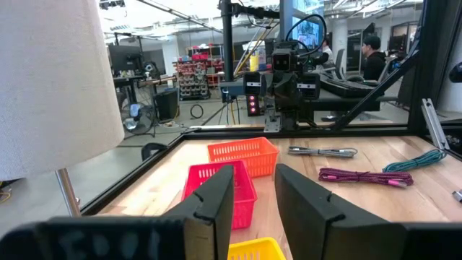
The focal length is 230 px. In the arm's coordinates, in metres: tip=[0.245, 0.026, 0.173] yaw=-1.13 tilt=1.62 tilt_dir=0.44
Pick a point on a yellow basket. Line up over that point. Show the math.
Yellow basket: pixel (257, 249)
Going straight down, the gripper lands: below the image
Offset right in the image ≈ 0.003 m
Offset up in the image ≈ 0.097 m
Image right, in the arm's axes = (cos(yaw), sin(yaw)) = (cos(-1.13), sin(-1.13)) = (0.427, -0.904)
Image up, in the arm's axes = (-sin(yaw), cos(yaw)) = (0.904, 0.427)
Move = offset right * image right + offset up * image up = 0.003 * (0.427, -0.904) + 0.097 * (0.904, 0.427) = (0.089, 0.039) m
Goal = tip + move = (0.245, 0.026) + (0.089, 0.039) = (0.334, 0.065) m
Length of the move = sqrt(0.089^2 + 0.039^2) = 0.097 m
Already lined up (within 0.02 m)? 0.097 >= 0.02, so no
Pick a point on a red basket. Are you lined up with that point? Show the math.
Red basket: pixel (201, 172)
Going straight down, the gripper lands: below the image
Offset right in the image ≈ -0.082 m
Offset up in the image ≈ 0.283 m
Image right, in the arm's axes = (cos(yaw), sin(yaw)) = (cos(-1.13), sin(-1.13)) = (0.427, -0.904)
Image up, in the arm's axes = (-sin(yaw), cos(yaw)) = (0.904, 0.427)
Move = offset right * image right + offset up * image up = -0.082 * (0.427, -0.904) + 0.283 * (0.904, 0.427) = (0.221, 0.195) m
Goal = tip + move = (0.245, 0.026) + (0.221, 0.195) = (0.466, 0.221) m
Length of the move = sqrt(0.221^2 + 0.195^2) = 0.295 m
Lined up (within 0.02 m)? 0.295 >= 0.02, so no
